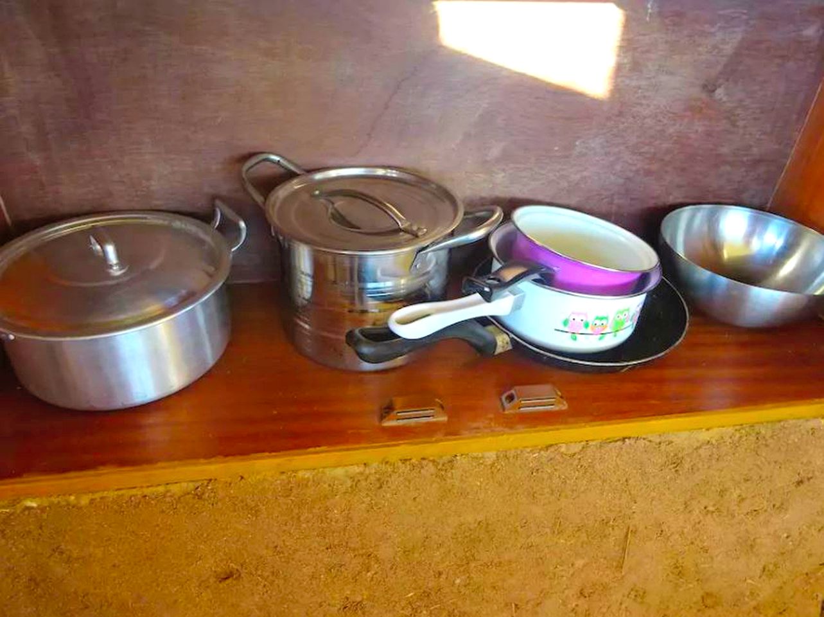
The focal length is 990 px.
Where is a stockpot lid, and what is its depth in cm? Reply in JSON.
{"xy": [363, 210], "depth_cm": 109.7}
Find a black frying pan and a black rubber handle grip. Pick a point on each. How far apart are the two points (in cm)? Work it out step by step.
Black frying pan: at (499, 339), depth ≈ 111.0 cm
Black rubber handle grip: at (399, 346), depth ≈ 103.9 cm
Difference across the image ≈ 11.2 cm
Depth difference = 111.0 - 103.9 = 7.1 cm
Total distance = √(difference across the image² + depth difference²) = √(11.2² + 7.1²) = 13.3 cm
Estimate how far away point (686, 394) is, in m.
1.119
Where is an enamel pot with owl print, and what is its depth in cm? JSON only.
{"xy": [530, 308], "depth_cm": 109.9}
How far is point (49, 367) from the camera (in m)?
0.984
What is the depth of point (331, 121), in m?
1.137
